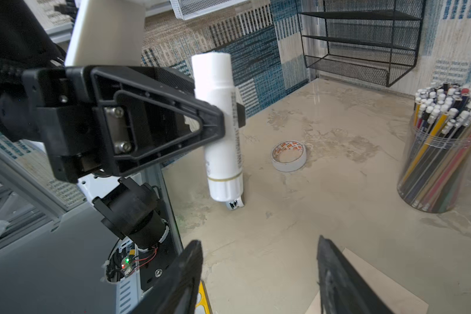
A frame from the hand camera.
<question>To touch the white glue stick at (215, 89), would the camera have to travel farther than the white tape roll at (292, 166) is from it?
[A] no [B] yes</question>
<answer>A</answer>
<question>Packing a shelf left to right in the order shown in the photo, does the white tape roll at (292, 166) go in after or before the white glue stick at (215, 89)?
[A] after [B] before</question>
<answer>A</answer>
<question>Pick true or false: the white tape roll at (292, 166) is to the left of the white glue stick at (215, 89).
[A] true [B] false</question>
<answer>B</answer>
